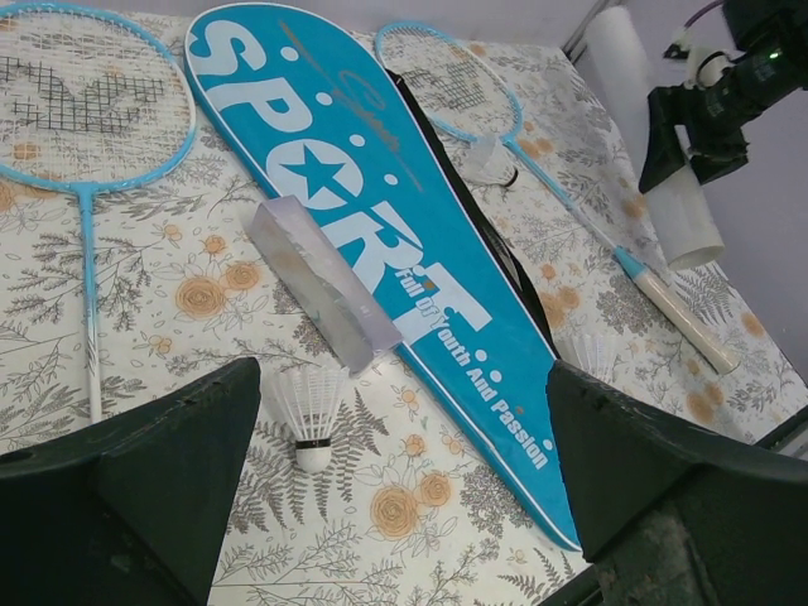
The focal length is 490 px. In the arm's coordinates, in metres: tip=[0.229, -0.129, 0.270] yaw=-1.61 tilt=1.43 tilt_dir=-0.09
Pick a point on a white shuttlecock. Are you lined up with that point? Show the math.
White shuttlecock: pixel (590, 352)
Where the gripper would land if lowered vertically: (271, 508)
Gap right in the picture ≈ 0.288 m
Gap up in the picture ≈ 0.163 m
Picture right, in the arm's axes = (cos(yaw), sin(yaw)) = (cos(-1.61), sin(-1.61)) = (-0.039, -0.999)
Picture up, in the arm's axes = (-sin(yaw), cos(yaw)) = (0.999, -0.039)
Move = gap right * picture right + gap up * picture up = 0.288 * (-0.039, -0.999) + 0.163 * (0.999, -0.039) = (0.152, -0.294) m
Target = tip + move = (0.229, -0.129) + (0.152, -0.294) = (0.381, -0.423) m
Distance to move = sqrt(0.152^2 + (-0.294)^2) = 0.331 m
Lined up (within 0.02 m)? 0.331 >= 0.02, so no
